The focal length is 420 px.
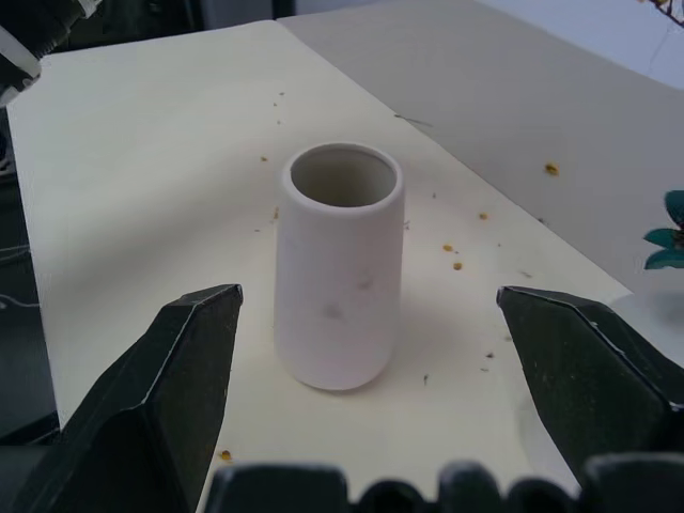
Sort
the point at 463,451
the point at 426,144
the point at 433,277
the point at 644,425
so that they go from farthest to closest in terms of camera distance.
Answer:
the point at 426,144 → the point at 433,277 → the point at 463,451 → the point at 644,425

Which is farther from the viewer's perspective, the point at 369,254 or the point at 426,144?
the point at 426,144

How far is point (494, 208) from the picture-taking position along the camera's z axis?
40.2 centimetres

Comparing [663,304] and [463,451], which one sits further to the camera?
[463,451]

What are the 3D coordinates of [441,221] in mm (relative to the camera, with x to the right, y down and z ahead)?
(96, -31, 383)

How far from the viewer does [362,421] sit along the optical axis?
0.257 meters

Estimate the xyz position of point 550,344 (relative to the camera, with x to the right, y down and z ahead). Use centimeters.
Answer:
(4.2, 1.7, 8.2)

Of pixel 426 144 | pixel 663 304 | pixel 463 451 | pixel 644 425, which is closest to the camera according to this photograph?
pixel 644 425

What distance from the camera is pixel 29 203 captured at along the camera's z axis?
1.209 feet

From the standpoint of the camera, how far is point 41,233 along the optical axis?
0.348 meters

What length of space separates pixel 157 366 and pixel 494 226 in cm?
36.7

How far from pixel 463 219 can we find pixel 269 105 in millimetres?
280

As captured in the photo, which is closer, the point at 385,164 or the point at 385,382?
the point at 385,164

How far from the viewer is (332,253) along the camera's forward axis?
7.36 inches

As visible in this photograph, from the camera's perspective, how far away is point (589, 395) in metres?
0.071

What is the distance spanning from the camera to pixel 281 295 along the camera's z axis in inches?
9.02

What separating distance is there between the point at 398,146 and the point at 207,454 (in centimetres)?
42.5

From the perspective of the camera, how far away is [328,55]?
24.55 inches

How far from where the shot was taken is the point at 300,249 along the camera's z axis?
194 millimetres

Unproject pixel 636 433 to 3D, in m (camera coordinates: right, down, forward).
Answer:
(0.045, 0.027, 0.062)

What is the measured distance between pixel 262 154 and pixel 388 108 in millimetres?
179

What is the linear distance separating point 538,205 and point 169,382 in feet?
1.375

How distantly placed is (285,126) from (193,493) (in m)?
0.455
